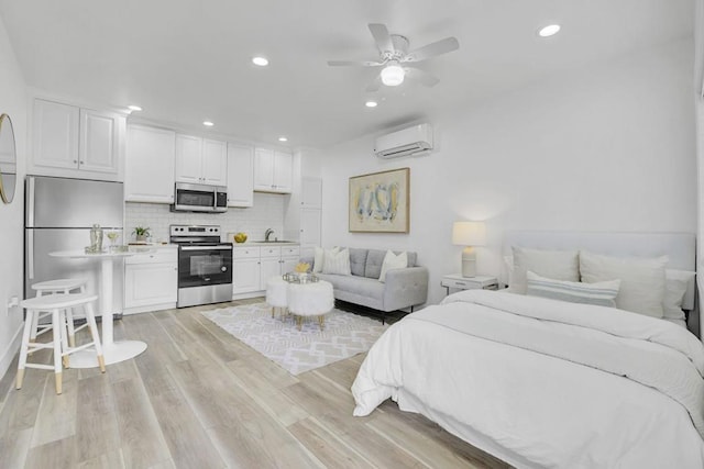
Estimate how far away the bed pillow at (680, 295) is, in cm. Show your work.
Edges: (681, 270), (677, 321)
True span ≈ 35.9 cm
Apparent span = √((681 − 677)² + (321 − 270)²) = 51 px
Focal length ≈ 330 px
Depth = focal length × true span ÷ apparent span = 330 × 35.9 ÷ 51 = 232.3 cm
